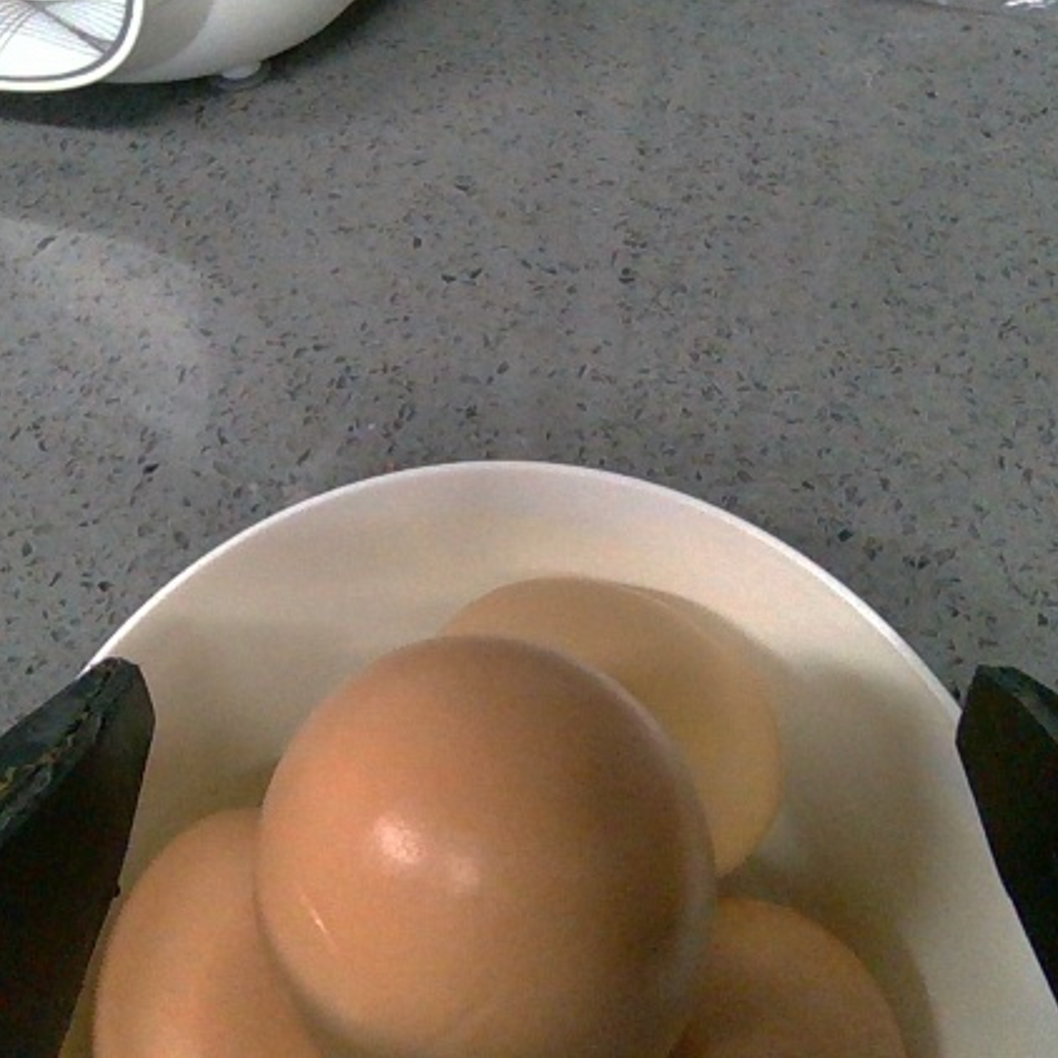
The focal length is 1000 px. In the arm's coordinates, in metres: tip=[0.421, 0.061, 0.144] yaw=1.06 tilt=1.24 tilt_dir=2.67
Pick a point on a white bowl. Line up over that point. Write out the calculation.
White bowl: at (352, 575)
Spot straight below the gripper: (536, 692)
Error right in the image: about -0.025 m
Error up in the image: about 0.033 m
Image right, in the arm's axes = (cos(yaw), sin(yaw)) = (cos(1.06), sin(1.06)) = (0.489, 0.872)
Image up, in the arm's axes = (-sin(yaw), cos(yaw)) = (-0.872, 0.489)
Move = error right * image right + error up * image up = -0.025 * (0.489, 0.872) + 0.033 * (-0.872, 0.489) = (-0.041, -0.006) m
Target = tip + move = (0.421, 0.061) + (-0.041, -0.006) = (0.380, 0.055) m
Length of the move = sqrt((-0.041)^2 + (-0.006)^2) = 0.041 m
Lined up already (within 0.02 m)? 0.041 >= 0.02, so no
